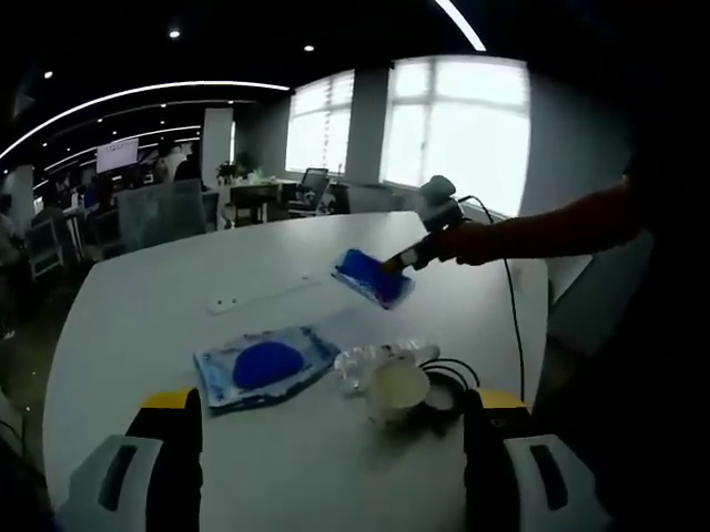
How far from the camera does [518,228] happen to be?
278 millimetres

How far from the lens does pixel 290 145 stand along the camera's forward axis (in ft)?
12.659

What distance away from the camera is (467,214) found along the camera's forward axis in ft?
6.518

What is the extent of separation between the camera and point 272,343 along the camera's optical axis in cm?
37.7

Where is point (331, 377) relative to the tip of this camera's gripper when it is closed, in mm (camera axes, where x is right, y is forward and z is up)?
(-22, 219, -99)

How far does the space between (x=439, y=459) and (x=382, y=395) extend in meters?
0.133

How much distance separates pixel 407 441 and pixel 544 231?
357 mm

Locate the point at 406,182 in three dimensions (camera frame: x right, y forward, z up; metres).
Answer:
(0.680, 2.467, 1.126)

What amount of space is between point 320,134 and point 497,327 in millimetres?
3768

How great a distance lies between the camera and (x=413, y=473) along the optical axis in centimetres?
20.9

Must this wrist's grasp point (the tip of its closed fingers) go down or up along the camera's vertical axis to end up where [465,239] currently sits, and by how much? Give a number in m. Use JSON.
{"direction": "up", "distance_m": 0.112}

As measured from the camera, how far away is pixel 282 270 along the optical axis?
0.631 meters

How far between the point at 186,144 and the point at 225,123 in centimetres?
100.7

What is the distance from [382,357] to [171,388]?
13.65 inches

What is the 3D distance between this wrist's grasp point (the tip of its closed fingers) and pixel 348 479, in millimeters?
201

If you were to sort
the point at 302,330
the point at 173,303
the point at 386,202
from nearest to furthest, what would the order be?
the point at 302,330, the point at 173,303, the point at 386,202

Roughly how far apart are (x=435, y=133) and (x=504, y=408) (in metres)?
2.627

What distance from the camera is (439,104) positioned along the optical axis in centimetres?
179.2

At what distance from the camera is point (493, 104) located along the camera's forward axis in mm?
1377

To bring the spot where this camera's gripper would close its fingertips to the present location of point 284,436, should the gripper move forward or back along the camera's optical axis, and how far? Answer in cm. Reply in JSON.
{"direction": "forward", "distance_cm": 12.6}

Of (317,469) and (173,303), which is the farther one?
(173,303)

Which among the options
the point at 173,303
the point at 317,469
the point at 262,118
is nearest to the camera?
the point at 317,469

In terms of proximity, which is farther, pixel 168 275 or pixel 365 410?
pixel 168 275

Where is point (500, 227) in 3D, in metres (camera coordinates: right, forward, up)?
(0.234, 0.296, 0.081)

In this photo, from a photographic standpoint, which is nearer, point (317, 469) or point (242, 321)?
point (317, 469)

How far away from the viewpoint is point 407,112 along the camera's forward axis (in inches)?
83.11

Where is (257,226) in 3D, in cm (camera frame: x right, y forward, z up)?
(-38.9, 96.0, 23.7)
